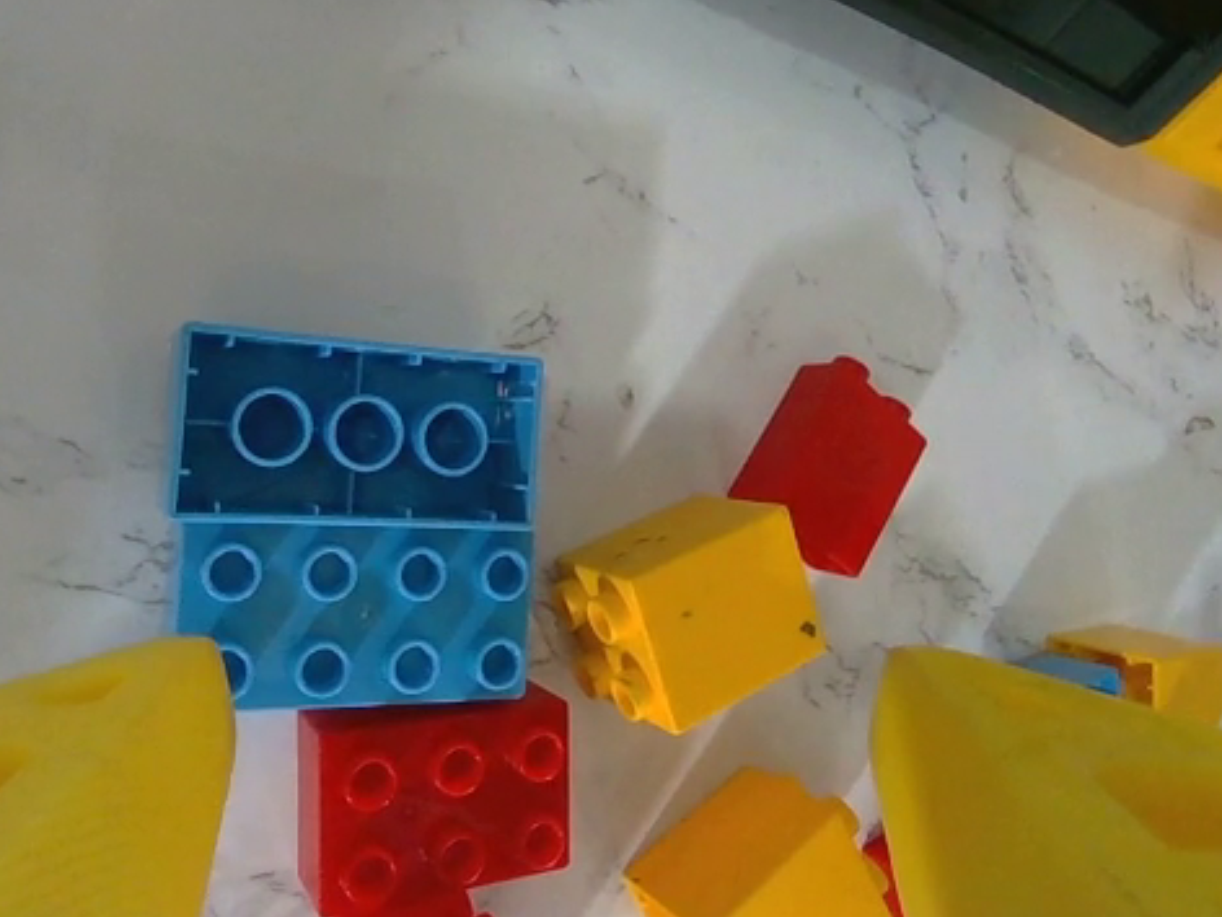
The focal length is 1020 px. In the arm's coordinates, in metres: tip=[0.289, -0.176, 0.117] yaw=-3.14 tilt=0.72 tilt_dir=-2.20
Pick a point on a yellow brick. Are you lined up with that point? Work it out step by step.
Yellow brick: pixel (759, 889)
Spot straight below the gripper: (325, 576)
Error right in the picture ~ 0.084 m
Error up in the picture ~ -0.064 m
Picture right, in the arm's axes = (cos(yaw), sin(yaw)) = (cos(-3.14), sin(-3.14)) = (-1.000, -0.002)
Picture up, in the arm's axes = (-sin(yaw), cos(yaw)) = (0.002, -1.000)
Move = error right * picture right + error up * picture up = 0.084 * (-1.000, -0.002) + (-0.064) * (0.002, -1.000) = (-0.084, 0.064) m
Target = tip + move = (0.289, -0.176) + (-0.084, 0.064) = (0.205, -0.112) m
Distance to move = sqrt((-0.084)**2 + 0.064**2) = 0.106 m
Lined up (within 0.02 m)? 0.106 >= 0.02, so no
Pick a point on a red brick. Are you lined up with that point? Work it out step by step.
Red brick: pixel (431, 796)
Spot straight below the gripper: (325, 576)
Error right in the picture ~ 0.020 m
Error up in the picture ~ -0.040 m
Picture right, in the arm's axes = (cos(yaw), sin(yaw)) = (cos(-3.14), sin(-3.14)) = (-1.000, -0.002)
Picture up, in the arm's axes = (-sin(yaw), cos(yaw)) = (0.002, -1.000)
Move = error right * picture right + error up * picture up = 0.020 * (-1.000, -0.002) + (-0.040) * (0.002, -1.000) = (-0.020, 0.040) m
Target = tip + move = (0.289, -0.176) + (-0.020, 0.040) = (0.269, -0.136) m
Distance to move = sqrt((-0.020)**2 + 0.040**2) = 0.045 m
Lined up (within 0.02 m)? 0.045 >= 0.02, so no
